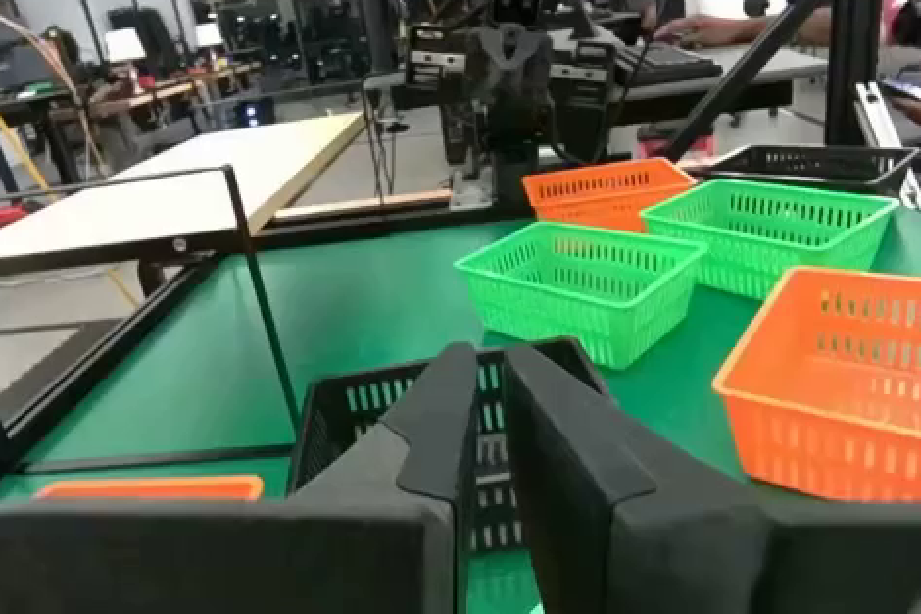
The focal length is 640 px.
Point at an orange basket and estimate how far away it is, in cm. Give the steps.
Position in the image: (598, 195)
Edges: (535, 209), (684, 190)
Span in pixels = √((684 − 535)² + (209 − 190)²) = 150 px
Actual span ≈ 14.1 cm
Depth = focal length × actual span / span in pixels = 640 × 14.1 / 150 = 60.2 cm
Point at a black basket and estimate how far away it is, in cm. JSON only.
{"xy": [820, 165], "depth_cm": 62.6}
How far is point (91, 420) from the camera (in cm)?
48.1
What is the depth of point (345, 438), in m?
0.37
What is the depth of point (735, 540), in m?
0.04
